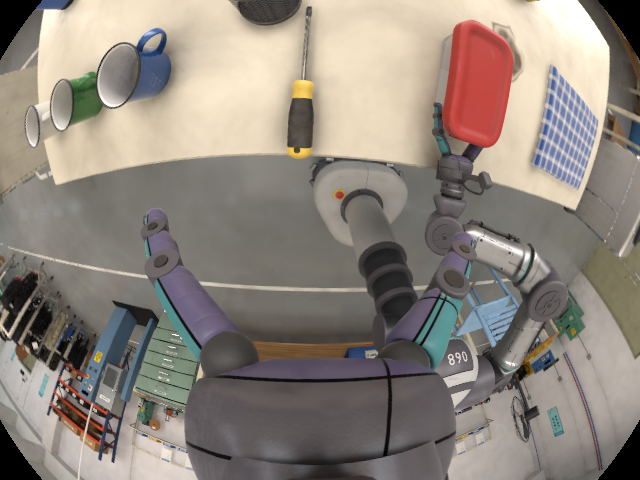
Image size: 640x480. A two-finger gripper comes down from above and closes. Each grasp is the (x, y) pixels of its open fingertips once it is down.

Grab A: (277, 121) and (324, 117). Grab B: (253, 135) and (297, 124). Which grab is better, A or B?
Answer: A

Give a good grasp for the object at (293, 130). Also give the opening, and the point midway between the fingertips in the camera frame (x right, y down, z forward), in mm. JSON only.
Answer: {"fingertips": [[281, 117], [321, 119]], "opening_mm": 53, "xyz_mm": [-24, -159, 257]}

